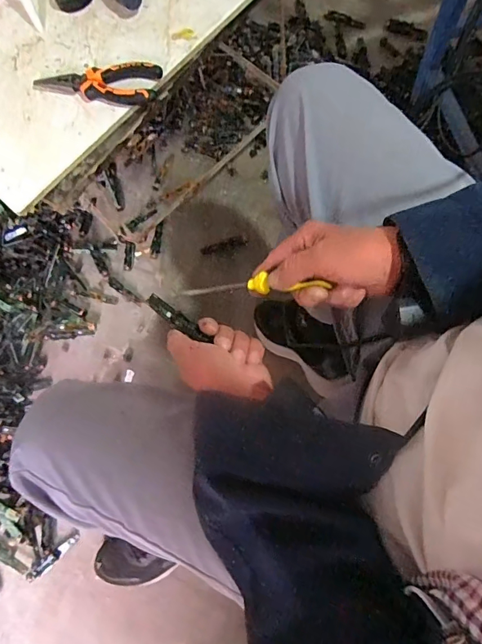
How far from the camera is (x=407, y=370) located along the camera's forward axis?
0.338 m

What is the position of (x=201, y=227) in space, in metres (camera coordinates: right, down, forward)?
(-0.084, -0.202, 0.933)

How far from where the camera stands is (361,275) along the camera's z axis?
350 mm

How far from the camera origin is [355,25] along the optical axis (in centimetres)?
101.9

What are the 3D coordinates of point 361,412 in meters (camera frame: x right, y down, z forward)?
(0.106, 0.079, 0.380)

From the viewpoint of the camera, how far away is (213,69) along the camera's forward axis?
3.313 feet

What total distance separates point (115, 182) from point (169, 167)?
0.425 feet

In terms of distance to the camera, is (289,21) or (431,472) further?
(289,21)

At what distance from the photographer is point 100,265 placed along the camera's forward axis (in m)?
0.962

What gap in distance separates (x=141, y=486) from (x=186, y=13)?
550 mm

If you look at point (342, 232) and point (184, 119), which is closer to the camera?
point (342, 232)

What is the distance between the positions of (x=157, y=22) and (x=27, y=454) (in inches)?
20.65

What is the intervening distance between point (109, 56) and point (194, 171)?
48.0 cm

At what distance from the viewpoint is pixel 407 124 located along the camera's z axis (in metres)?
0.436

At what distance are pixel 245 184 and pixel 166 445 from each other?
73.8cm

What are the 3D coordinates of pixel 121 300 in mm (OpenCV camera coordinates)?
(-261, -46, 946)

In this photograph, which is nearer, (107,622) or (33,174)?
(33,174)

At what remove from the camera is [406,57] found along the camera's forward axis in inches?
38.47

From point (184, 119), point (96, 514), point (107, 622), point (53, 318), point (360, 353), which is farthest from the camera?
point (184, 119)

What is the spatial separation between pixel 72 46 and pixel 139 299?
1.613ft

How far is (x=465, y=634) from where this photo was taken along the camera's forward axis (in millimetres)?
198

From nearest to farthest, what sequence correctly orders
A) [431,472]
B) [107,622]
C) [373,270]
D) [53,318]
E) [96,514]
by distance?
[431,472]
[373,270]
[96,514]
[107,622]
[53,318]

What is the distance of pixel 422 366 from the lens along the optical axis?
32.9cm
